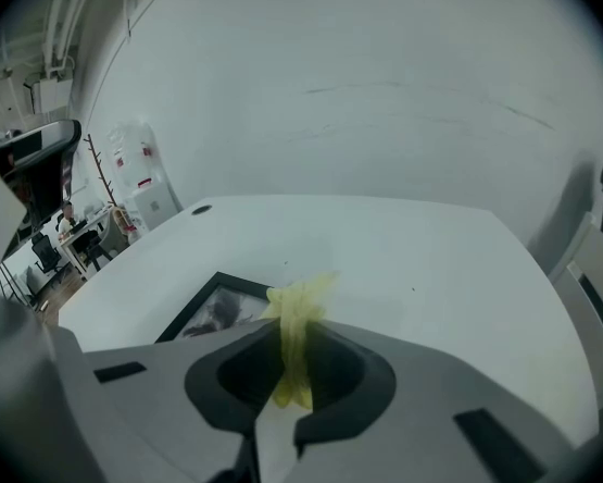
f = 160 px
At what distance from the camera does the spot at (226, 190) appear? Use a full sentence. Answer: From the lens, the spot at (226, 190) is about 860 mm away.
Estimate the distance that separates the spot at (327, 249) and the spot at (231, 107). Use a full sentence. Answer: The actual distance between the spot at (327, 249) and the spot at (231, 107) is close to 772 mm.
which of the spot at (305, 199) and the spot at (371, 183) does the camera see from farther away
Use a full sentence. Answer: Between the spot at (305, 199) and the spot at (371, 183), the more distant from the lens is the spot at (371, 183).
Quick sanity check: the spot at (231, 107) more than 300 mm out from the camera? Answer: Yes
Along the viewing direction, how far away is the spot at (429, 200)? Use a full sentence. Answer: The z-distance from the camera to the spot at (429, 200) is 553 mm.
Quick check: how far is the spot at (371, 183) from the spot at (429, 200)? Use a full sentence. Answer: Between the spot at (371, 183) and the spot at (429, 200), the distance is 253 mm.
Which of the spot at (224, 125) and the spot at (327, 249) is at the front, depth-wise? Use a full sentence. Answer: Measured from the camera, the closer of the spot at (224, 125) and the spot at (327, 249) is the spot at (327, 249).
